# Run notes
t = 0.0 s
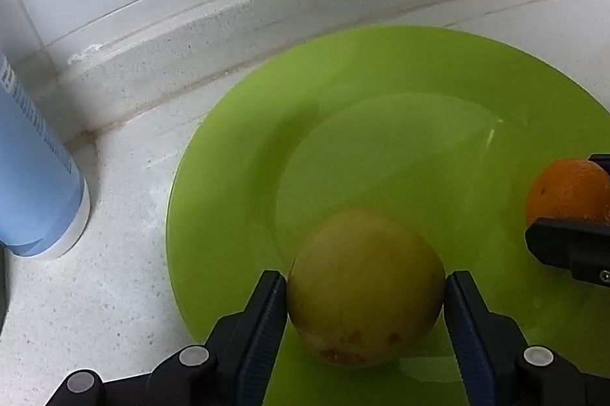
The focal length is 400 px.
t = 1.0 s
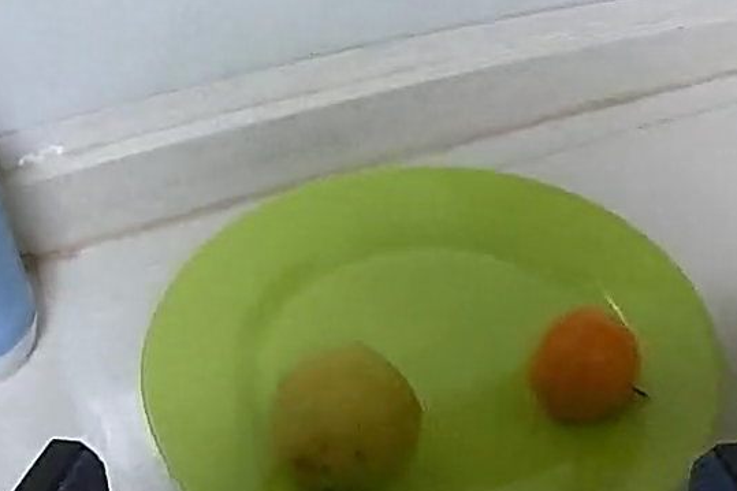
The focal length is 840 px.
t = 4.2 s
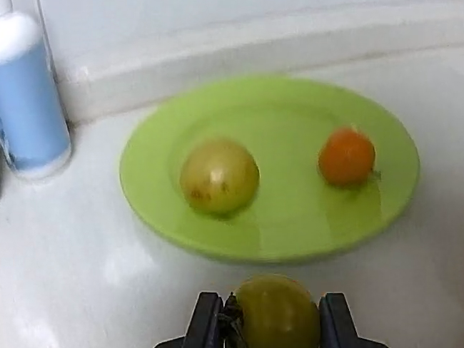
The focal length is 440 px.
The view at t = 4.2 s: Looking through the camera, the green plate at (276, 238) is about 26.1 cm away.
